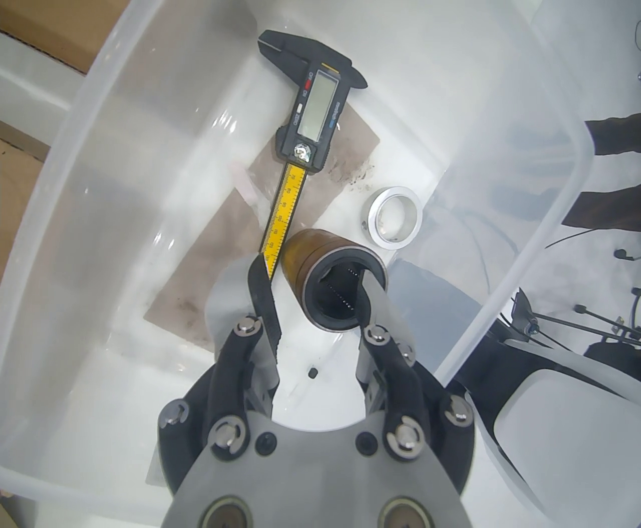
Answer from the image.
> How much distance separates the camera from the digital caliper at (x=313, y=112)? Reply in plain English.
It's roughly 15.0 cm from the lens.
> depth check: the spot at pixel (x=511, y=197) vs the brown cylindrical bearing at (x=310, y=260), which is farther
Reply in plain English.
The spot at pixel (x=511, y=197) is the more distant one.
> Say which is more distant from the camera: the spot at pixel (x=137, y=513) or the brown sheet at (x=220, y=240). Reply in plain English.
The spot at pixel (x=137, y=513), I'd say.
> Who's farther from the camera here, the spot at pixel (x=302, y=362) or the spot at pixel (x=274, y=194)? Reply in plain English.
It's the spot at pixel (x=302, y=362).
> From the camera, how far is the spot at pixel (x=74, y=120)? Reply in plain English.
6.5 cm from the camera.
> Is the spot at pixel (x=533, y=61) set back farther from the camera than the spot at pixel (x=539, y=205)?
yep
